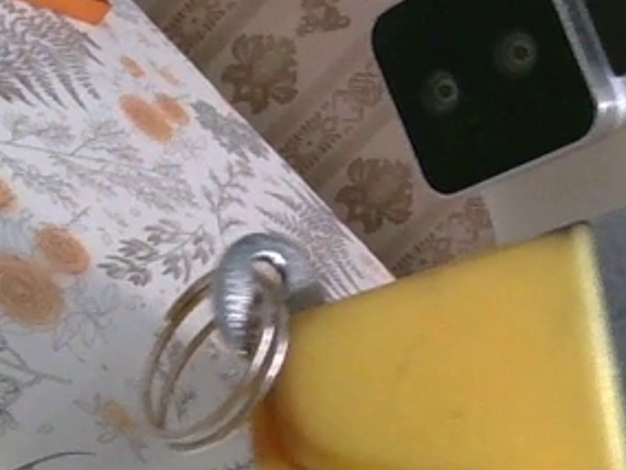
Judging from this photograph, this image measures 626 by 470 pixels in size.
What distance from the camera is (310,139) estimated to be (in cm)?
72.6

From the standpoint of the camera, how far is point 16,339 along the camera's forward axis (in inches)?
13.35

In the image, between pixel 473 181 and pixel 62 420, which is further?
pixel 62 420

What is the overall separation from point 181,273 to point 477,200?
12.80 inches

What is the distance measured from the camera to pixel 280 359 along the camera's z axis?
0.09m

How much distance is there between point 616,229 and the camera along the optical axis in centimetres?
10.0

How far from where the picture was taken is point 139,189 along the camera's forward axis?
485 mm

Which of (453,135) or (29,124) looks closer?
(453,135)

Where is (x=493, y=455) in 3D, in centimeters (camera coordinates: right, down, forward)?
(1.8, 2.2, 8.5)

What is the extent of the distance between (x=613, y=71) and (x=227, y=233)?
38.5 centimetres

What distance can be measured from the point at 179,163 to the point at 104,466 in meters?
0.25

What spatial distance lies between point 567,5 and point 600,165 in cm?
3.2

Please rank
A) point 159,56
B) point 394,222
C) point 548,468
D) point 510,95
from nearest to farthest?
point 548,468 → point 510,95 → point 159,56 → point 394,222

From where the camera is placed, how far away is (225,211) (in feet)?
1.79

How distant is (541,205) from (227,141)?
467mm

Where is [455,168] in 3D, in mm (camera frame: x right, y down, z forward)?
(29, -14, 173)

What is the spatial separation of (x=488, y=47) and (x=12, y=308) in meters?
0.25

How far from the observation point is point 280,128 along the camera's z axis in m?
0.73

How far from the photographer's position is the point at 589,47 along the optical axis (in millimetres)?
158

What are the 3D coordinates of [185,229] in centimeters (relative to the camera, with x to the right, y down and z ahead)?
(-7.2, -0.3, 49.3)

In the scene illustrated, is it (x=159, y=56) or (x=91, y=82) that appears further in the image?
(x=159, y=56)

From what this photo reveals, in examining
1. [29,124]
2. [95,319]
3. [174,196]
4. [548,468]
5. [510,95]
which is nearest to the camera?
[548,468]

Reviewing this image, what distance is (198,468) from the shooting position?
1.190 ft
